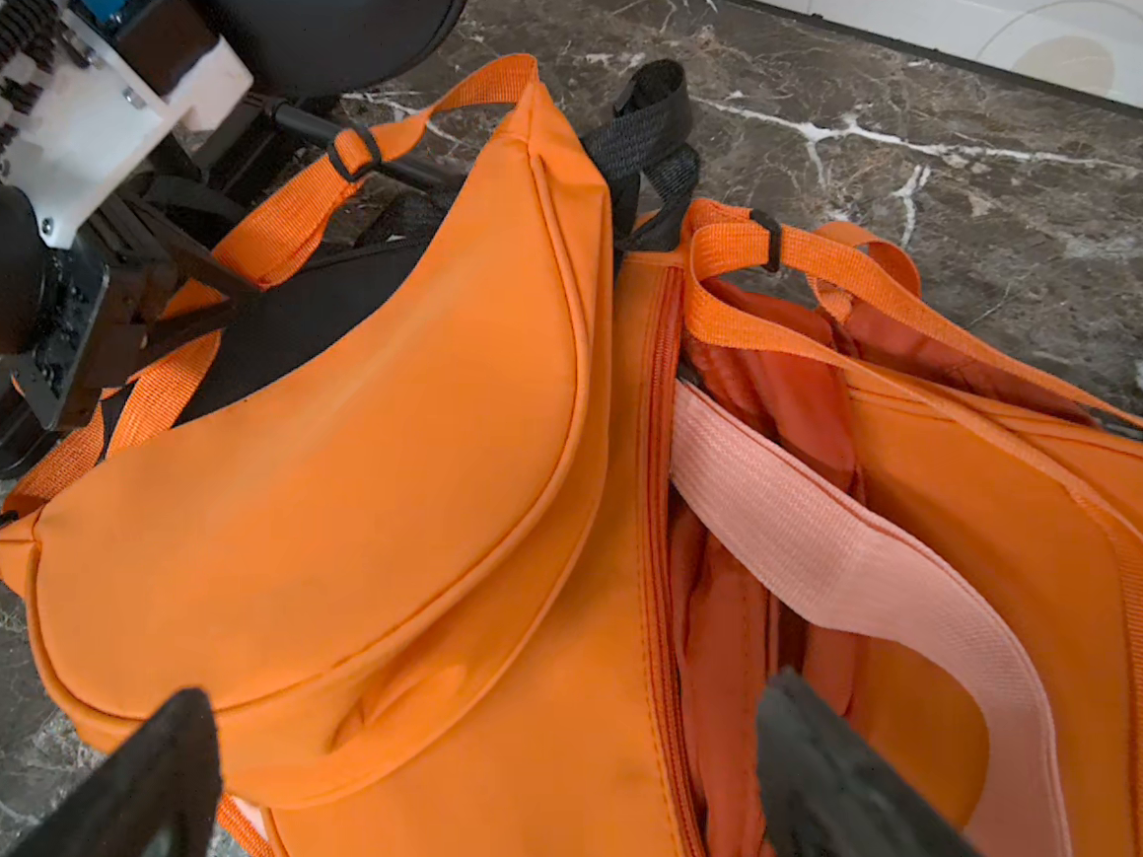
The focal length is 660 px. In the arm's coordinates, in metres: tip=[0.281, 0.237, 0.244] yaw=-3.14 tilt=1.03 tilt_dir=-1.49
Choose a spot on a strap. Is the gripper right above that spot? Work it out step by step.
Strap: pixel (861, 580)
Where the gripper would land: (545, 754)
Gap right in the picture ≈ 0.104 m
Gap up in the picture ≈ 0.045 m
Picture right, in the arm's axes = (cos(yaw), sin(yaw)) = (cos(-3.14), sin(-3.14)) = (-1.000, -0.002)
Picture up, in the arm's axes = (-sin(yaw), cos(yaw)) = (0.002, -1.000)
Move = gap right × picture right + gap up × picture up = 0.104 × (-1.000, -0.002) + 0.045 × (0.002, -1.000) = (-0.104, -0.045) m
New position = tip + move = (0.281, 0.237) + (-0.104, -0.045) = (0.177, 0.192) m
Length of the move = √((-0.104)² + (-0.045)²) = 0.113 m
Lined up (within 0.02 m)? 0.113 ≥ 0.02, so no
